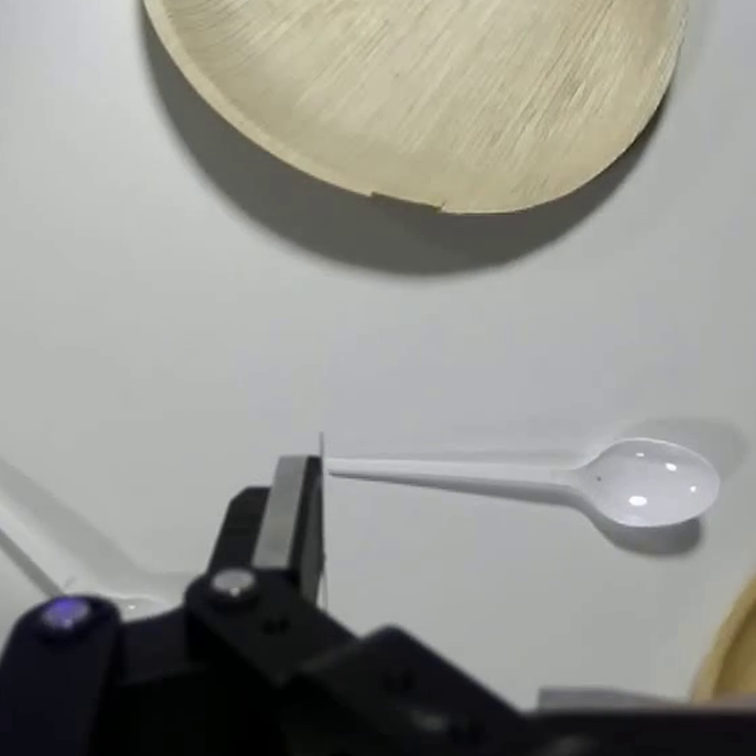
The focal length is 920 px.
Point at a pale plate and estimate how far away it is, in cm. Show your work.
Pixel: (412, 55)
Edges: (168, 54), (678, 54)
Apparent span = 678 - 168 = 510 px
Real span ~ 22.8 cm
Distance from the camera = focal length * real span / apparent span = 920 * 22.8 / 510 = 41.1 cm
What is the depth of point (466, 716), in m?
0.09
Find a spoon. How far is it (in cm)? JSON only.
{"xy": [535, 478], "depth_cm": 39.5}
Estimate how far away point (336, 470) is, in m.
0.39
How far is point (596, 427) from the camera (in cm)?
40.3
